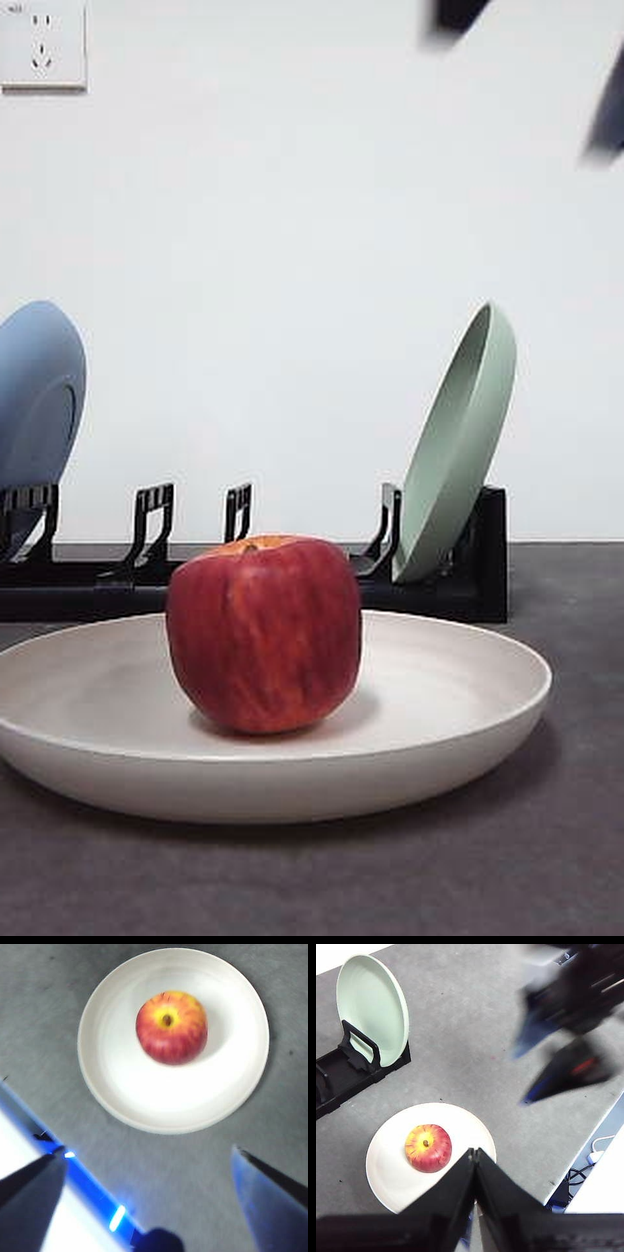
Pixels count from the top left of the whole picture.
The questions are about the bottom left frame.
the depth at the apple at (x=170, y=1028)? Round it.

27 cm

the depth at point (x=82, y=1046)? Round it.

32 cm

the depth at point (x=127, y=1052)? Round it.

34 cm

